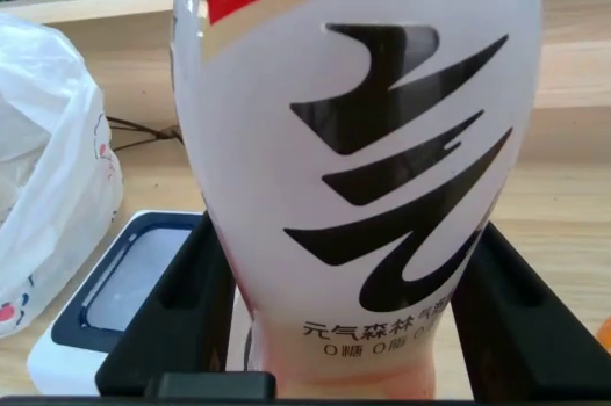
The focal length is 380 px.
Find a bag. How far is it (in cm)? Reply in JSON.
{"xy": [8, 241], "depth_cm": 24.9}
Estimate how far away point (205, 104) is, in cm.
6.0
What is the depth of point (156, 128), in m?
0.574
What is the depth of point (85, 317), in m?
0.195
